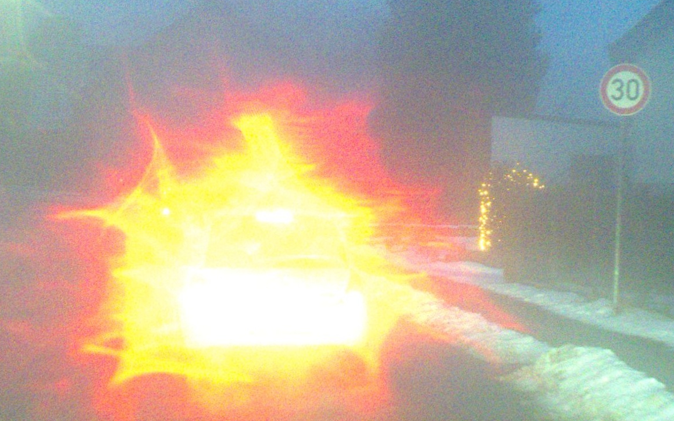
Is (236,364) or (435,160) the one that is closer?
(236,364)

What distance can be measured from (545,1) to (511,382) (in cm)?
740

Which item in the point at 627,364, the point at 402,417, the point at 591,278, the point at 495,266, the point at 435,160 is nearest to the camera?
the point at 402,417

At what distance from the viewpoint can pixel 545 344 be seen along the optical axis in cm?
1857

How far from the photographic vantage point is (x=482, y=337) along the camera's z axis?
20.1 m

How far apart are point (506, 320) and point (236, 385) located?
582 centimetres

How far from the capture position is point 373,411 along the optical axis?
1423 centimetres

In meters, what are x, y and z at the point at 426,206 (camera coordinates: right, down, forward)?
(2.48, -0.12, 55.15)

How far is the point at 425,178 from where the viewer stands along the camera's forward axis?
181 feet

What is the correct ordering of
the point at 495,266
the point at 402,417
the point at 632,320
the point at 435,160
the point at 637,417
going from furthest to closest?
1. the point at 435,160
2. the point at 495,266
3. the point at 632,320
4. the point at 402,417
5. the point at 637,417

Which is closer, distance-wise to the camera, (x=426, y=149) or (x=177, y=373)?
(x=177, y=373)

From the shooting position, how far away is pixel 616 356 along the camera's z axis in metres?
15.3

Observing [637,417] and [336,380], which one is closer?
[637,417]

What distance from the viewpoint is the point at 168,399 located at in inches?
586

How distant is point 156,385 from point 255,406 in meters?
0.86

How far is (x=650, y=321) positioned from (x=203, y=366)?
23.1 feet

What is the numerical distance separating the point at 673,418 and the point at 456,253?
26.6 metres

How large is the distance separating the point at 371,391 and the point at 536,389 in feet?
4.33

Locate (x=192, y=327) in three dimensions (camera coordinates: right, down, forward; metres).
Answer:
(-1.20, 0.96, 16.65)

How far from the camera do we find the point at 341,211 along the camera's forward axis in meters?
16.5

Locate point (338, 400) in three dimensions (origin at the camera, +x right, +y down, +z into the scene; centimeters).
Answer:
(2, 151, 1595)

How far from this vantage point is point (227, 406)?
15749 millimetres

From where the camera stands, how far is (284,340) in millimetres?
15981
